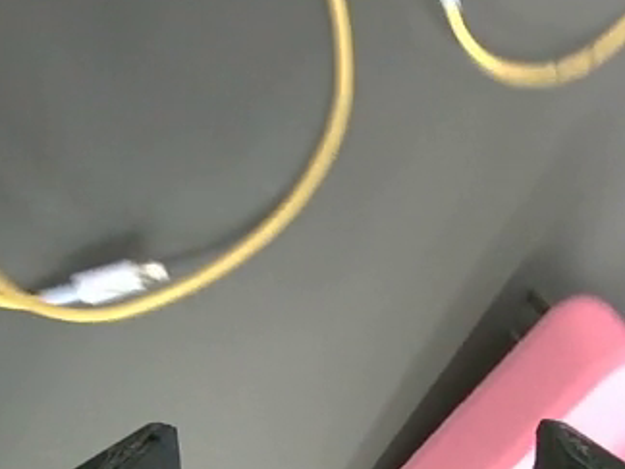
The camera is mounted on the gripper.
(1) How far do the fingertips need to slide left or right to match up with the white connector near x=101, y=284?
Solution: 6.2cm left
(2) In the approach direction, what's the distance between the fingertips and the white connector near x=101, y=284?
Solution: 4.7cm
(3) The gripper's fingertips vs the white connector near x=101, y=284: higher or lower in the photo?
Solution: lower
